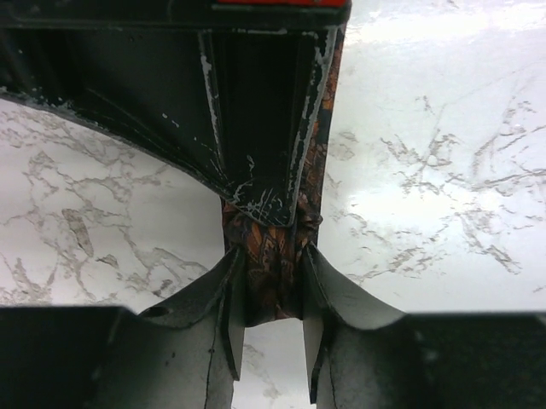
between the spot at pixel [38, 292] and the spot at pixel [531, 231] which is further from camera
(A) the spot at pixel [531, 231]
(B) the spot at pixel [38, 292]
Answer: B
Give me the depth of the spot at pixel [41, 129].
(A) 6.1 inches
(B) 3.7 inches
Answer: A
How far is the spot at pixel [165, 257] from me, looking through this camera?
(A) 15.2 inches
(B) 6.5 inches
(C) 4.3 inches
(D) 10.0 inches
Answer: B
